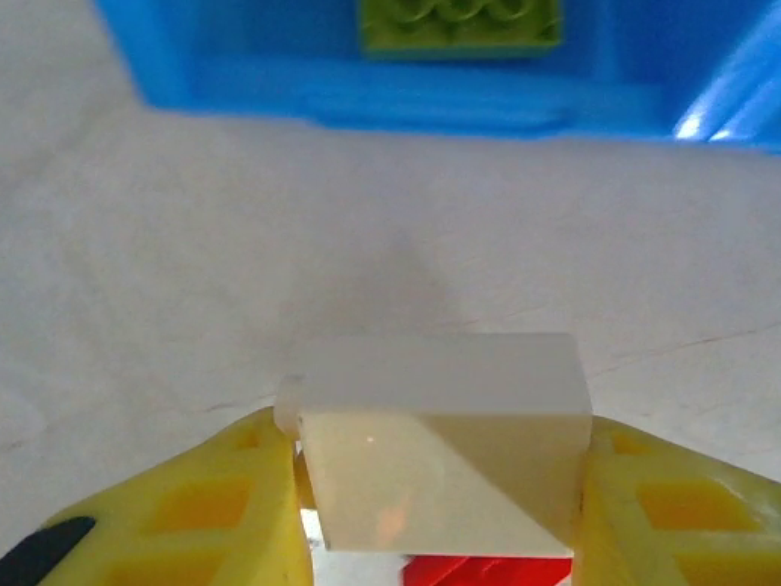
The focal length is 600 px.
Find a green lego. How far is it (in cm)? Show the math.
Pixel: (458, 0)
Opposite edges: (360, 3), (559, 1)
Size in the image = √((559 − 360)² + (3 − 1)²) = 199 px
Actual size ≈ 6.3 cm
Depth = focal length × actual size / size in the image = 600 × 6.3 / 199 = 19.0 cm
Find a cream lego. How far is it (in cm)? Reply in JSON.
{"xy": [438, 423], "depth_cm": 7.9}
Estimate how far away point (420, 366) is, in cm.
8.5
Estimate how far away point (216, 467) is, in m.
0.07
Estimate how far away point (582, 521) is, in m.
0.08
